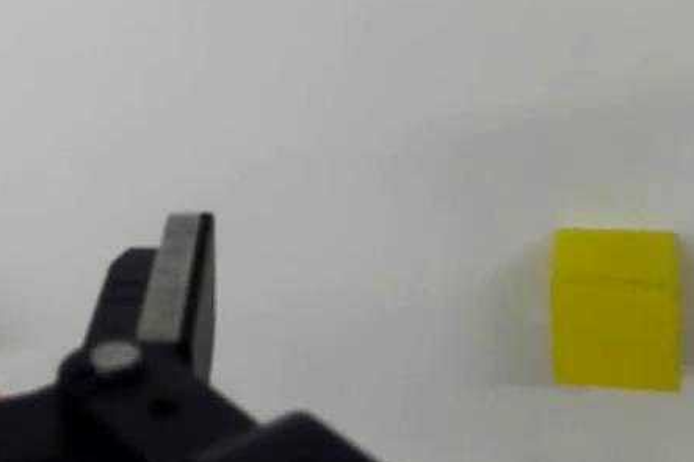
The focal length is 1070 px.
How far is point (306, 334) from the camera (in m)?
0.55
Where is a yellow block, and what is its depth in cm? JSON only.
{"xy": [616, 318], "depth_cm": 43.4}
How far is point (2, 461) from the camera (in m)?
0.11
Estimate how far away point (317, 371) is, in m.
0.55
